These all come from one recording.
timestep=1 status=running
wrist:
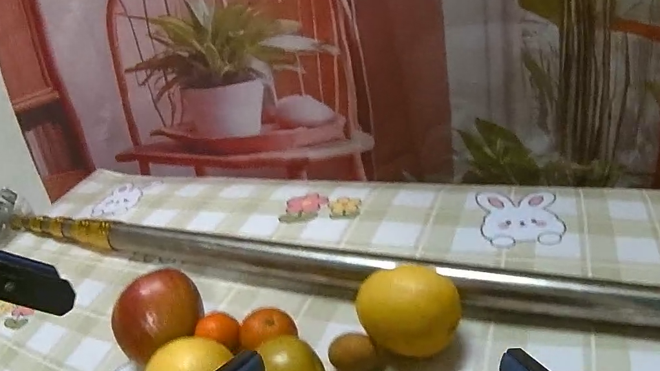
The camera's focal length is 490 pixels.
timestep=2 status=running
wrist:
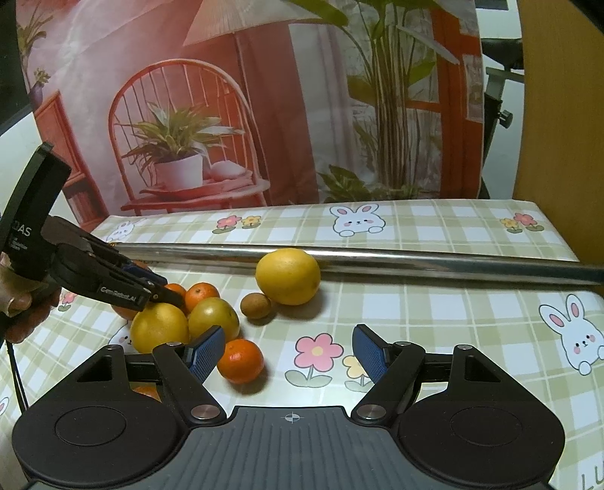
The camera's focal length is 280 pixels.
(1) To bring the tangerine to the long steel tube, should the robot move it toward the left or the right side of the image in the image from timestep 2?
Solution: right
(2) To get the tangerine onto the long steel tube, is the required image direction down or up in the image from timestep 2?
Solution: up
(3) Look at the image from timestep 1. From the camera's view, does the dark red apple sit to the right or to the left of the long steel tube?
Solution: left
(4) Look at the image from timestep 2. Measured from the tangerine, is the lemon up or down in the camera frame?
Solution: up
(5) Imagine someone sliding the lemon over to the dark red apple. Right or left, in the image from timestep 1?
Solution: left
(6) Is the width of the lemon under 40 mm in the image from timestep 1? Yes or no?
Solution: No.
